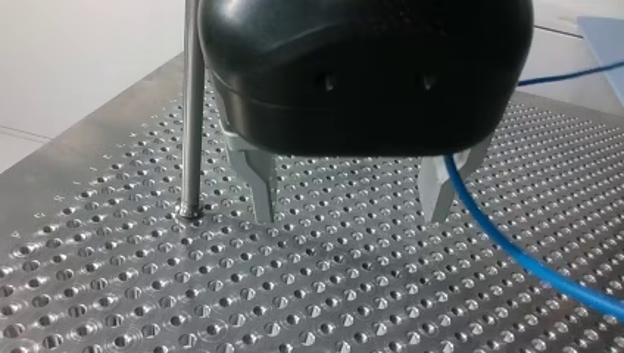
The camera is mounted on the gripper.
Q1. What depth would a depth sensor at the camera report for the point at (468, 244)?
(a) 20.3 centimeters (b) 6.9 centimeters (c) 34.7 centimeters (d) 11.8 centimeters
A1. c

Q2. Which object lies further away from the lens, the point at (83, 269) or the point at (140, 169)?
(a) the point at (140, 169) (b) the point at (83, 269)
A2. a

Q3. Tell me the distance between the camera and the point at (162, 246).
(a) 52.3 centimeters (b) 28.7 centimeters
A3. b

